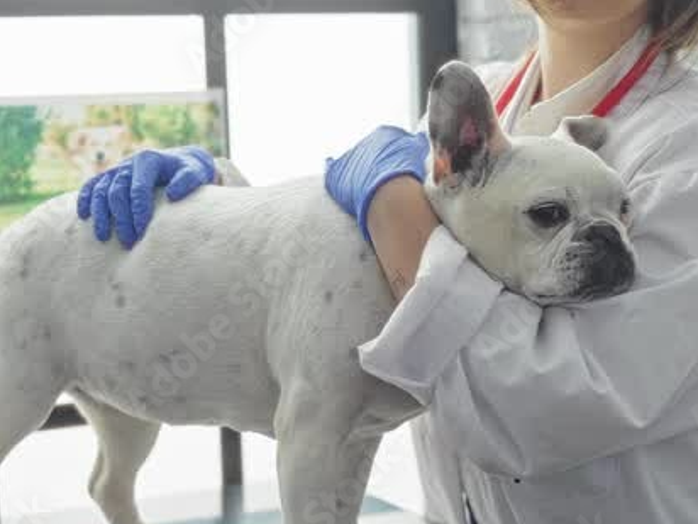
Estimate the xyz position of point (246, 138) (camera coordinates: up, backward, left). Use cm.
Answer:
(21, -232, 17)

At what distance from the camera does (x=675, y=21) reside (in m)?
1.49

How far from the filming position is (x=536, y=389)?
1.18m

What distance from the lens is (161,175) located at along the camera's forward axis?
1.39m

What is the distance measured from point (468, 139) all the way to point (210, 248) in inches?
10.4

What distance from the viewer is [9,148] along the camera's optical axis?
6.92 ft

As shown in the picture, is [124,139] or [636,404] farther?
[124,139]

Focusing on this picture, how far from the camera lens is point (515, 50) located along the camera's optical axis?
233cm

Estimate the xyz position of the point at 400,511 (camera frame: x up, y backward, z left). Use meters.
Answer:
(-0.32, -1.80, -0.07)

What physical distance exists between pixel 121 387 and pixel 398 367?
30cm

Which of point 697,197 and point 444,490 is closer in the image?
point 697,197

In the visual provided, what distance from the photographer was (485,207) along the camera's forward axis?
3.95ft

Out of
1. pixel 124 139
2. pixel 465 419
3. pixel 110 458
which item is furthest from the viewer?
pixel 124 139

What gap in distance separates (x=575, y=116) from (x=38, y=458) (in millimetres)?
1163

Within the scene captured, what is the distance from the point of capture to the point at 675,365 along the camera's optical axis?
124 cm

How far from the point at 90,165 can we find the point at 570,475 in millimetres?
1059

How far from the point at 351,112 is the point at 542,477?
44.9 inches

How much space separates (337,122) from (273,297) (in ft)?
3.85

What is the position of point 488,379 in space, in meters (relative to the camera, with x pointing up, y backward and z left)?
(-0.10, -1.18, -0.12)

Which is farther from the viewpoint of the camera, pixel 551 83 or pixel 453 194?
pixel 551 83

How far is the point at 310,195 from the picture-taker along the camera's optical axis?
130 centimetres

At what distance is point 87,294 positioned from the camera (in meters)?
1.32

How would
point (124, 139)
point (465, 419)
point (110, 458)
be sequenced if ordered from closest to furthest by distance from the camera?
point (465, 419)
point (110, 458)
point (124, 139)
